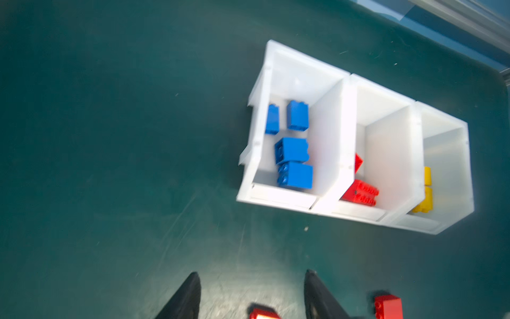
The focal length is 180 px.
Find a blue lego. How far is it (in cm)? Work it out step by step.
Position in the image: (296, 108)
Opposite edges: (297, 102), (297, 130)
Size in pixels = 130 − 102 = 28 px
Physical size ≈ 4.3 cm
Distance = focal length × physical size / size in pixels = 180 × 4.3 / 28 = 27.6 cm
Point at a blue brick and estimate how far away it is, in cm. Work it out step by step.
Position in the image: (294, 173)
Opposite edges: (278, 173), (312, 176)
Size in pixels = √((312 − 278)² + (176 − 173)²) = 34 px
Physical size ≈ 4.8 cm
Distance = focal length × physical size / size in pixels = 180 × 4.8 / 34 = 25.4 cm
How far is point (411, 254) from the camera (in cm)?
32.7
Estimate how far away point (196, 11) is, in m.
0.281
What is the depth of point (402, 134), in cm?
27.2
